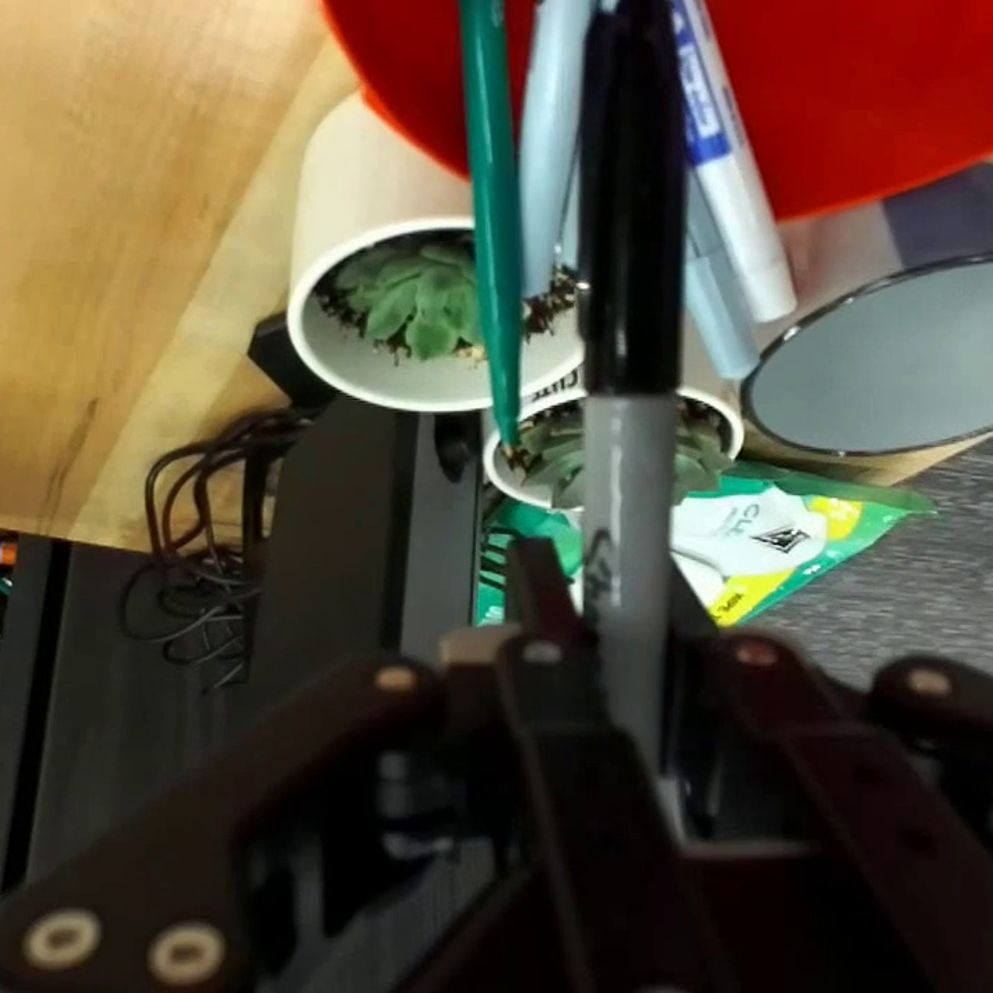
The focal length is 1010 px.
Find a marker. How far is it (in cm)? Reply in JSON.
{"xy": [719, 153], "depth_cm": 17.4}
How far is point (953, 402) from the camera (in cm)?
22.1
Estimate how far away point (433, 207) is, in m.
0.224
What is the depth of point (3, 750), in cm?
75.0
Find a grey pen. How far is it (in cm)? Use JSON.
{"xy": [633, 142], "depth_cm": 13.2}
